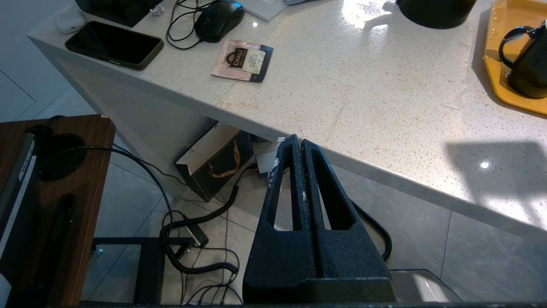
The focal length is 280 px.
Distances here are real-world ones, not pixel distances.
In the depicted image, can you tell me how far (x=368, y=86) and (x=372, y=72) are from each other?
0.118ft

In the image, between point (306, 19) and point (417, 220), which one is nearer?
point (306, 19)

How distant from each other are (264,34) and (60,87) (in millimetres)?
1602

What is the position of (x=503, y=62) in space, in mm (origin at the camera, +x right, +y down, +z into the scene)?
(367, -153, 442)

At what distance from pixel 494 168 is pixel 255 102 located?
0.357m

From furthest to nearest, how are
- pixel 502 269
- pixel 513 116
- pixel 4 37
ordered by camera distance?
1. pixel 4 37
2. pixel 502 269
3. pixel 513 116

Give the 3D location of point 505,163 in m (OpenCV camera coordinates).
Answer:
(0.324, 0.007, 0.387)

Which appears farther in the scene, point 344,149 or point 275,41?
point 275,41

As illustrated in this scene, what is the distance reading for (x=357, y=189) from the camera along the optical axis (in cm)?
123.5

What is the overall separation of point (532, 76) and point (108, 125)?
2.237 feet

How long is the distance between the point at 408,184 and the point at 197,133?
847 mm

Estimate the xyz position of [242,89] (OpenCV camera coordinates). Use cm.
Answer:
(-5.3, -11.3, 45.7)

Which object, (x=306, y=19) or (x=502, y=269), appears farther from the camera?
(x=502, y=269)

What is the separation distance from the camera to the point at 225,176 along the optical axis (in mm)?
1223

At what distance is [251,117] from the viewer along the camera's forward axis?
428mm

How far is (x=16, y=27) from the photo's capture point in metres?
1.293

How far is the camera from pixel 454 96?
17.66 inches

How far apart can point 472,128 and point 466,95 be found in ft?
0.226

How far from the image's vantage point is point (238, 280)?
1.083m

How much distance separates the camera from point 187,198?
1259 mm

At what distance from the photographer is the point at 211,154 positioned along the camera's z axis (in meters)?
1.074

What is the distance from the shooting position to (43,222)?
0.416 m

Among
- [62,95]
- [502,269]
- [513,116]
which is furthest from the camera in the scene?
[62,95]
